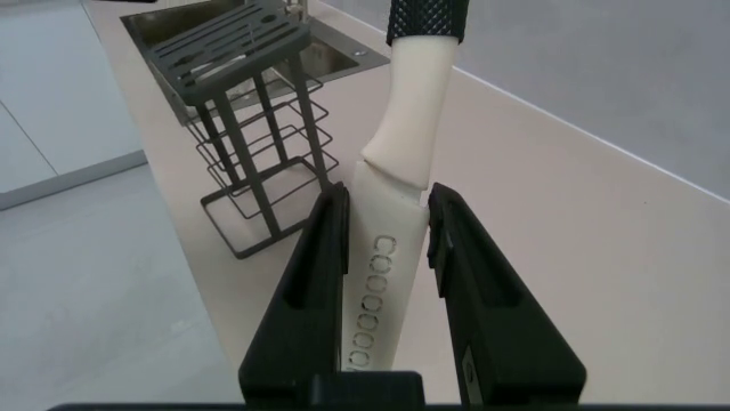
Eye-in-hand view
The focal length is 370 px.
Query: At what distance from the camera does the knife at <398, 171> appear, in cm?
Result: The depth is 10.5 cm.
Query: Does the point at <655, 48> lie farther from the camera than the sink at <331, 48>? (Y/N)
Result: N
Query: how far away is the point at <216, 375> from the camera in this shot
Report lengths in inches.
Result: 41.8 in or so.
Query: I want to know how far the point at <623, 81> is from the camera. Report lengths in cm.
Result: About 53.3 cm from the camera.
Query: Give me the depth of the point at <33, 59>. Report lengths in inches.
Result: Around 52.0 in.
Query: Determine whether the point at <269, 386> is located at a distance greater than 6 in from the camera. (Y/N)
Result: N
